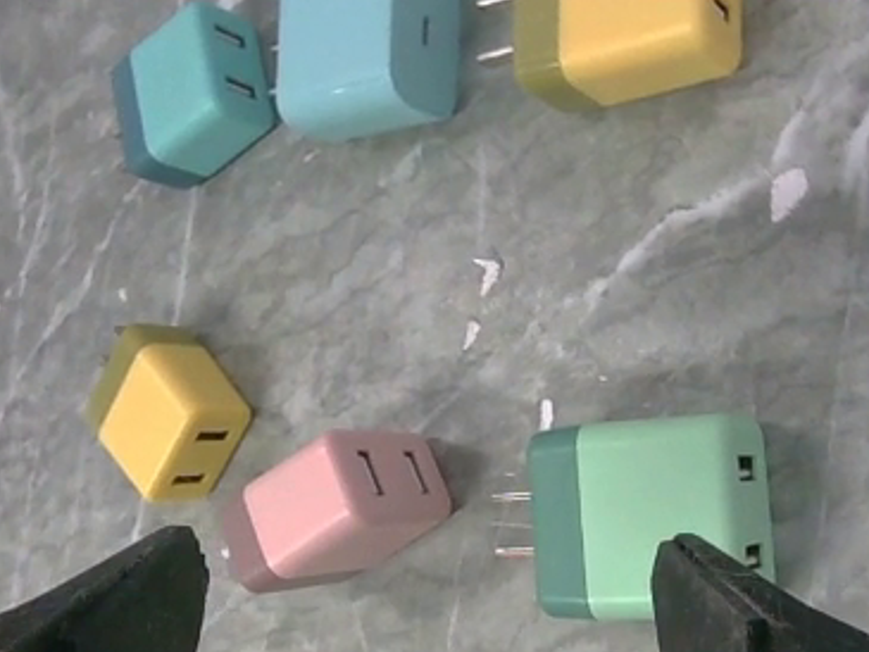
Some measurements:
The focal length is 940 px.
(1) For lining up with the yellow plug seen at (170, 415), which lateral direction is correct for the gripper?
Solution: left
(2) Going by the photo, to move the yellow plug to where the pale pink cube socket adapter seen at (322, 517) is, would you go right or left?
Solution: right
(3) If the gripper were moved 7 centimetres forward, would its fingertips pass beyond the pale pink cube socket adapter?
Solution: yes
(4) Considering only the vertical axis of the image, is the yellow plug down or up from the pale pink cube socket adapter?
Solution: up
